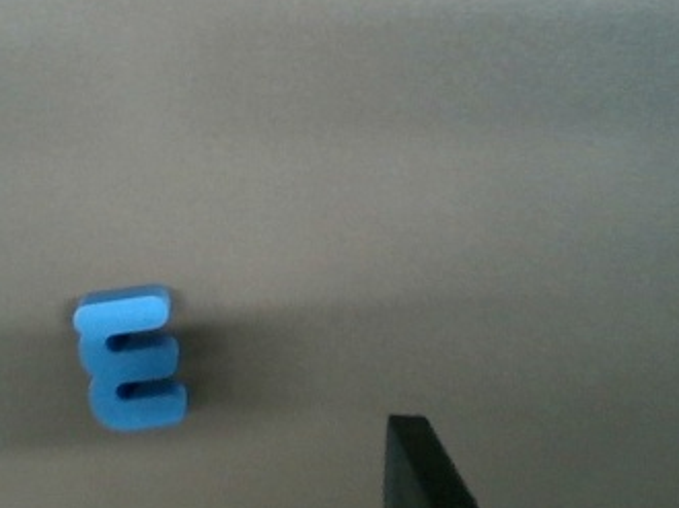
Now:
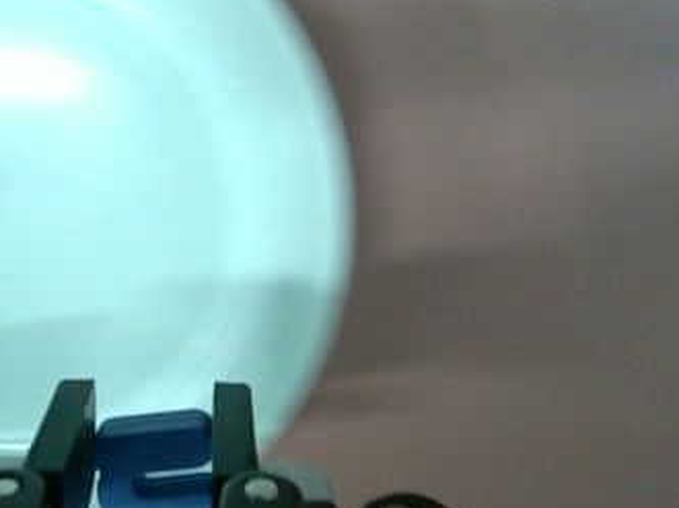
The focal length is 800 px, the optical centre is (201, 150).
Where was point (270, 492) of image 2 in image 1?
on the gripper
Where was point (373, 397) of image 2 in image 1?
out of view
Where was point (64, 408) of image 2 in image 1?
on the gripper
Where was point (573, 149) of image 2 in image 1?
out of view
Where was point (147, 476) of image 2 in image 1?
moved
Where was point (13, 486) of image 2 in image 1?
on the gripper
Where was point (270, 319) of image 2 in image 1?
out of view
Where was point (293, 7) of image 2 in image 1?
out of view
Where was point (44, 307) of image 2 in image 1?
out of view
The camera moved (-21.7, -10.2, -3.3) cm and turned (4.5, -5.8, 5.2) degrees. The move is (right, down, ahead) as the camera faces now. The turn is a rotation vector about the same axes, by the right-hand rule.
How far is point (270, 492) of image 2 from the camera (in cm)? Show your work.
Same point in image 1: it moves with the camera, so can't triangulate
Depth by eye ≈ 11.7 cm
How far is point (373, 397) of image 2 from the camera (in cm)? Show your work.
Same point in image 1: out of view, so can't triangulate
Depth by eye ≈ 23.6 cm
